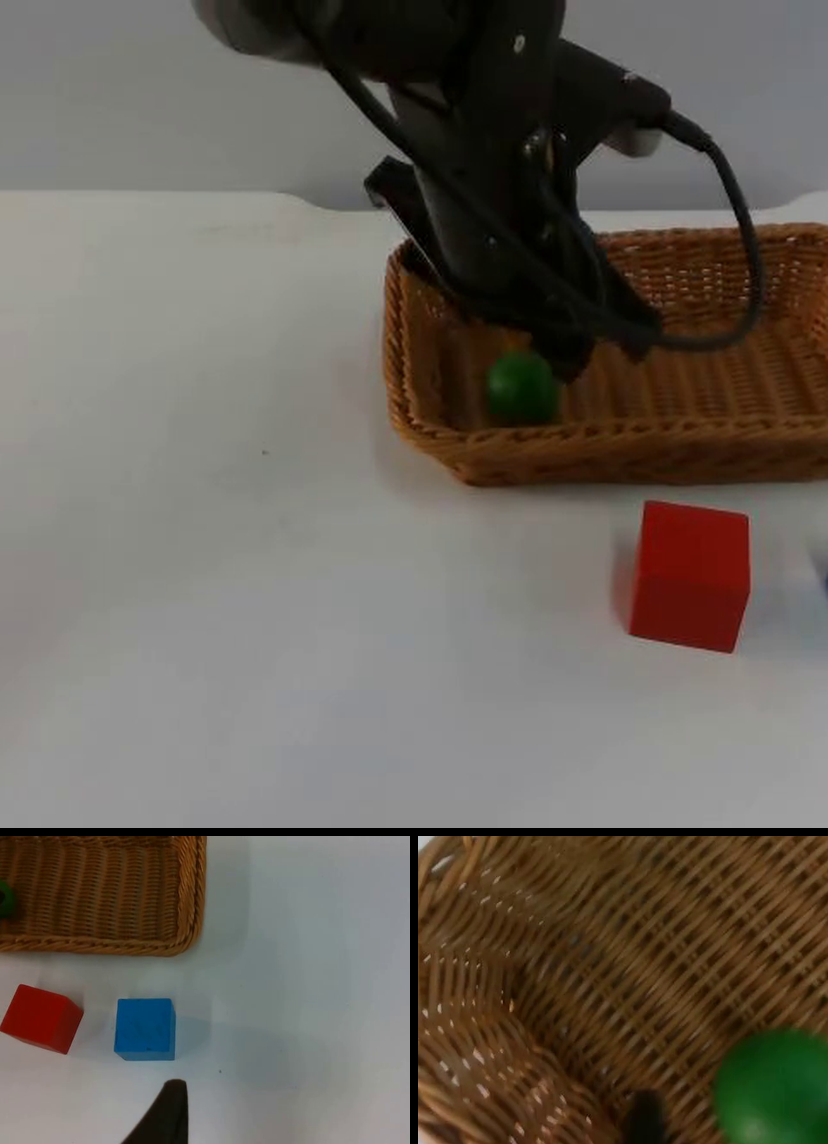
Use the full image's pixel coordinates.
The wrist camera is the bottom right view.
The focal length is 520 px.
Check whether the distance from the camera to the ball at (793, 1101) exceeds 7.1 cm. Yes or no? Yes
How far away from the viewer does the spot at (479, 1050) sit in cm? The camera is separated from the spot at (479, 1050) by 16.6 cm.
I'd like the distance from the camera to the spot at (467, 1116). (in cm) The camera sees the spot at (467, 1116) at a depth of 14.3 cm.
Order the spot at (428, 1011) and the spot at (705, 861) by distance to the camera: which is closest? From the camera's viewpoint, the closer of the spot at (428, 1011) and the spot at (705, 861) is the spot at (428, 1011).
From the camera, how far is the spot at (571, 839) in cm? In this image, the depth of the spot at (571, 839) is roughly 17.6 cm.
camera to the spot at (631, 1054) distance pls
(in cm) Seen from the camera, the spot at (631, 1054) lies at a depth of 18.8 cm.
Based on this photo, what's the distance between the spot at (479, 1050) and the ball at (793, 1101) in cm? The distance separating the spot at (479, 1050) and the ball at (793, 1101) is roughly 9.7 cm.
